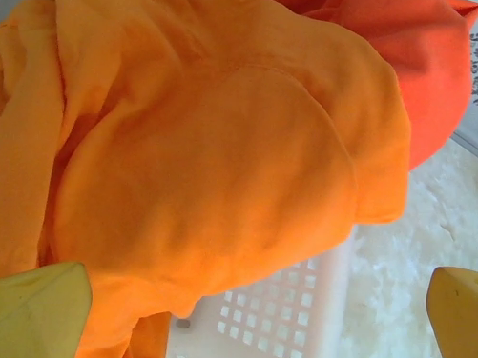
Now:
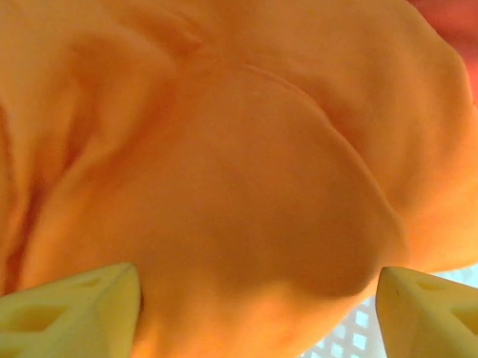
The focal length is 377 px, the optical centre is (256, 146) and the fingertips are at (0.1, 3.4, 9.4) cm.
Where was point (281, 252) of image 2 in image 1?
[270, 179]
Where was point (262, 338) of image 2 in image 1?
[252, 237]
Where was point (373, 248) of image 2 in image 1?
[335, 180]
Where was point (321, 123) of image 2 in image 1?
[305, 95]
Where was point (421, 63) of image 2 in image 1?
[369, 69]
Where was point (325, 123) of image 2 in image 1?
[308, 95]
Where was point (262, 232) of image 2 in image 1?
[258, 166]
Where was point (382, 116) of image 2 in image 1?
[345, 96]
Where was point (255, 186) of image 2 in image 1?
[253, 136]
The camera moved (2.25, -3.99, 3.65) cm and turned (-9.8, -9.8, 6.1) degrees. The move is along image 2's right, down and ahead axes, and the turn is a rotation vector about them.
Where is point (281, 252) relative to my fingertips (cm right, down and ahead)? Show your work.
Match in image 1: (270, 179)
Lens distortion: small
Corrected for the turn = (270, 179) rotated by (9.8, 9.8, -6.1) degrees = (336, 109)
Disparity in y = 109 − 252 = -143 px
Pixels from centre = 109 − 146 = -37 px
Depth = (focal length × move down − pixels from centre × move ahead) / disparity = (377 × (-3.99) − (-37) × 3.65) / (-143) = (-1504.23 − (-135.05)) / (-143) = -1369.18 / (-143) = 9.6 cm
Right of the camera = (x − centre x) × depth / focal length = (281 − 256) × 9.6 / 377 = 0.6 cm
Down from the camera = (y − centre y) × depth / focal length = (252 − 146) × 9.6 / 377 = 2.7 cm
Offset = (right, down, depth) − fingertips = (0.6, 2.7, 9.6) − (0.1, 3.4, 9.4) = (0.5, -0.7, 0.2) cm
Would closing now pinch that exact spot? yes
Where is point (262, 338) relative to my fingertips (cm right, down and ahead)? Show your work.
Match in image 1: (252, 237)
Lens distortion: small
Corrected for the turn = (252, 237) rotated by (9.8, 9.8, -6.1) degrees = (323, 168)
Disparity in y = 168 − 338 = -170 px
Pixels from centre = 168 − 146 = 22 px
Depth = (focal length × move down − pixels from centre × move ahead) / disparity = (377 × (-3.99) − 22 × 3.65) / (-170) = (-1504.23 − 80.3) / (-170) = -1584.53 / (-170) = 9.3 cm
Right of the camera = (x − centre x) × depth / focal length = (262 − 256) × 9.3 / 377 = 0.1 cm
Down from the camera = (y − centre y) × depth / focal length = (338 − 146) × 9.3 / 377 = 4.7 cm
Offset = (right, down, depth) − fingertips = (0.1, 4.7, 9.3) − (0.1, 3.4, 9.4) = (0.0, 1.3, -0.1) cm
Would closing now pinch that exact spot? maybe
